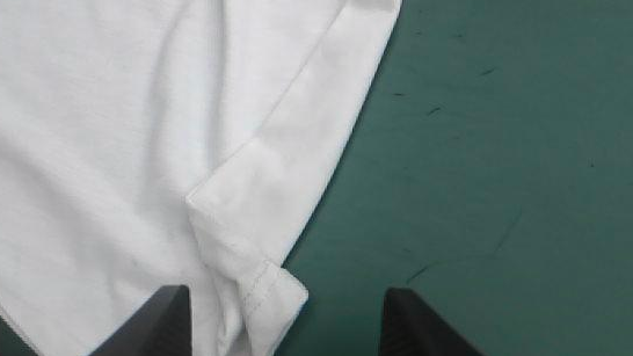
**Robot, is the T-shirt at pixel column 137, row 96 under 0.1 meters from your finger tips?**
no

